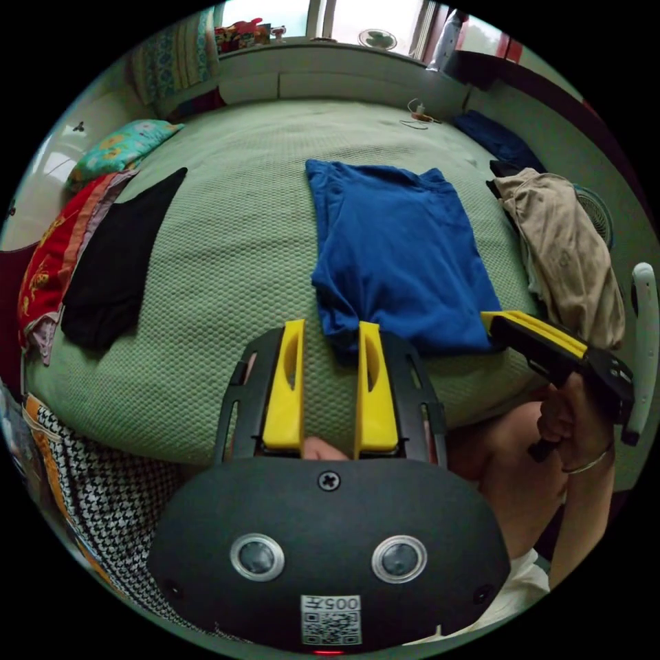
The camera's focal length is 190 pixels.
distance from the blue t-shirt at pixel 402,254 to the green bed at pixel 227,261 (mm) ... 252
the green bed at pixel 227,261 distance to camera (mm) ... 244
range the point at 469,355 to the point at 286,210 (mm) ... 366
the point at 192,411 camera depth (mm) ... 198
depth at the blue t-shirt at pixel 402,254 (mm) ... 249
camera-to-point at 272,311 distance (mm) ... 232
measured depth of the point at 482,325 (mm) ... 230
